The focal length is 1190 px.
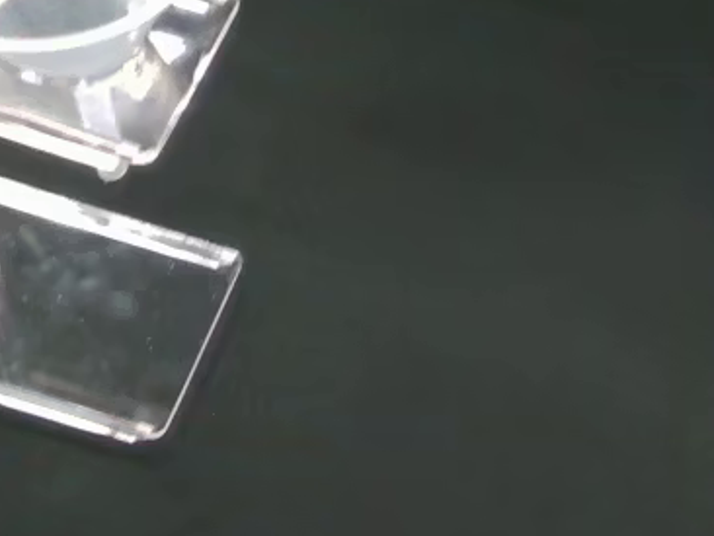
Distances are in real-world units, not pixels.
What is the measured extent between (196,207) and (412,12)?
0.559 ft

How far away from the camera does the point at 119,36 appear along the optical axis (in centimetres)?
32.2

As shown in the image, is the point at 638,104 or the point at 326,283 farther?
the point at 638,104

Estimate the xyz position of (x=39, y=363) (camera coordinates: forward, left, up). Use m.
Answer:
(0.502, 0.128, -0.039)

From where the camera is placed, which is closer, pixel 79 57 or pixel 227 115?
pixel 79 57

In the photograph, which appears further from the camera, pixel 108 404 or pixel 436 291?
pixel 436 291

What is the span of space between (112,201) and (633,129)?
26.1 centimetres

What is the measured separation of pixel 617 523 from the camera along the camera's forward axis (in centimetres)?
48.7

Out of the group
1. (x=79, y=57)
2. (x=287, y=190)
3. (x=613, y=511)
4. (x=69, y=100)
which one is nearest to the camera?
(x=79, y=57)

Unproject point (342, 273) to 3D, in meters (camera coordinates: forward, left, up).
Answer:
(0.541, 0.007, -0.003)

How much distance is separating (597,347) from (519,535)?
9.8 cm

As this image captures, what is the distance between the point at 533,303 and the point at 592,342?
0.032m

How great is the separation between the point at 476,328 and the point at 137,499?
0.162 metres

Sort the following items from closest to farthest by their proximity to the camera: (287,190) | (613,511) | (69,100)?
(69,100), (613,511), (287,190)

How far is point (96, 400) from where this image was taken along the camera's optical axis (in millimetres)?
495

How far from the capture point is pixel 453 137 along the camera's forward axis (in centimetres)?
59.1

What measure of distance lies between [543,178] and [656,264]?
7.0 centimetres

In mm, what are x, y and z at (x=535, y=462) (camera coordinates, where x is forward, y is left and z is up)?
(498, -75, -83)

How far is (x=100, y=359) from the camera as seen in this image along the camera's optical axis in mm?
505

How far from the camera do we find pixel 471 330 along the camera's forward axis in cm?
53.1

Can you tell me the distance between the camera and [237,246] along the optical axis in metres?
0.543

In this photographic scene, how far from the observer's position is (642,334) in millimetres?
538

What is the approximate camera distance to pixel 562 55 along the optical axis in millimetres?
628
